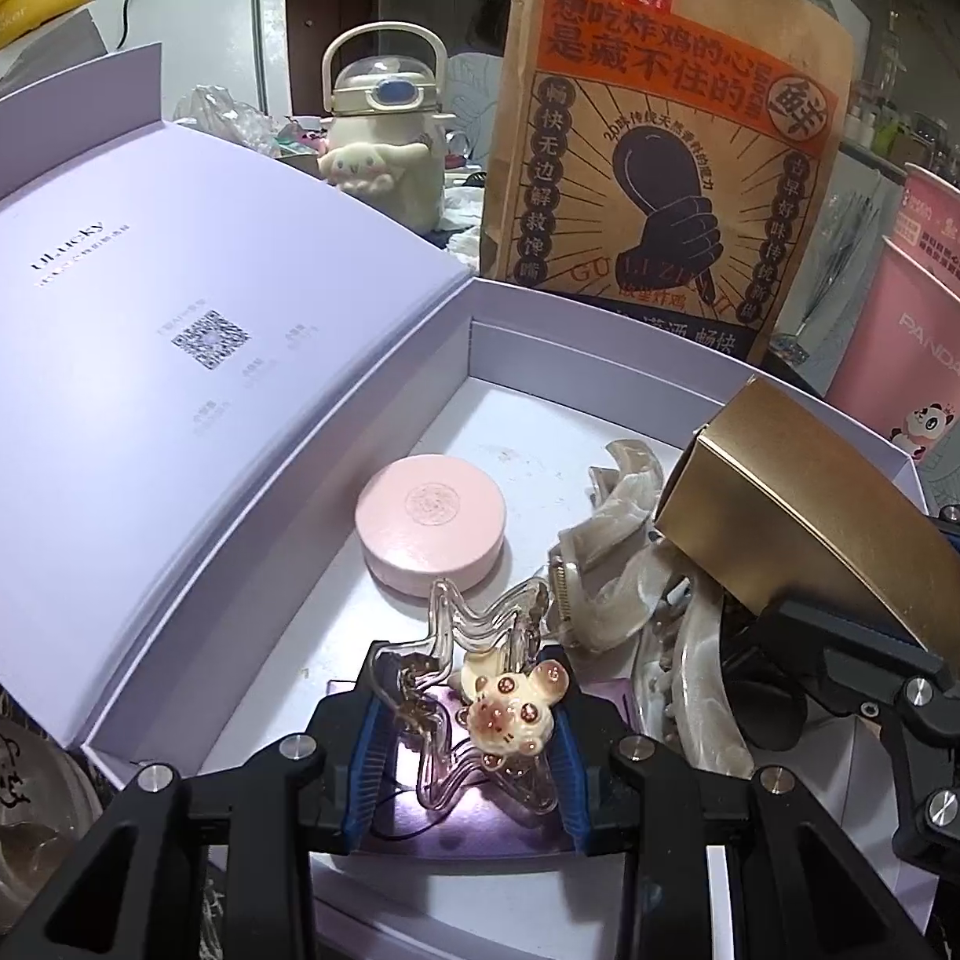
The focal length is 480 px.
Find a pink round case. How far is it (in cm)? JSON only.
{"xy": [431, 515], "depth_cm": 15.6}
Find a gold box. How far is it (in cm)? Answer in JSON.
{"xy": [771, 501], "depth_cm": 9.3}
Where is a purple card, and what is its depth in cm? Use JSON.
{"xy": [487, 826], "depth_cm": 10.7}
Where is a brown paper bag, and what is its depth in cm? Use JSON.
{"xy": [662, 154], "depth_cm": 14.0}
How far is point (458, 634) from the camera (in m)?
0.110
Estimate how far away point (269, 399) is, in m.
0.127
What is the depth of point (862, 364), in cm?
16.0
